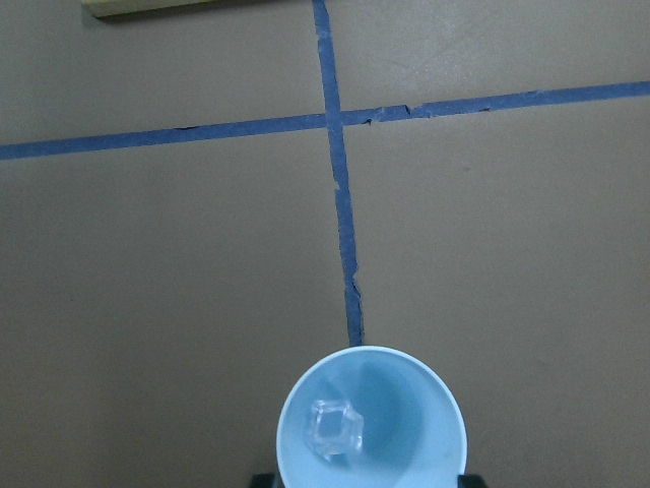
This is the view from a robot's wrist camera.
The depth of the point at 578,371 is 27cm.
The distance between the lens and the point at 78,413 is 27cm.
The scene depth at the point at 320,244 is 29cm.
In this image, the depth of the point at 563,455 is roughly 27cm.
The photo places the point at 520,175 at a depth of 30cm.
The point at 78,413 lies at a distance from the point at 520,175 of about 30cm.
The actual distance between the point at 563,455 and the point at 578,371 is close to 5cm.
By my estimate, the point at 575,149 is 30cm from the camera.
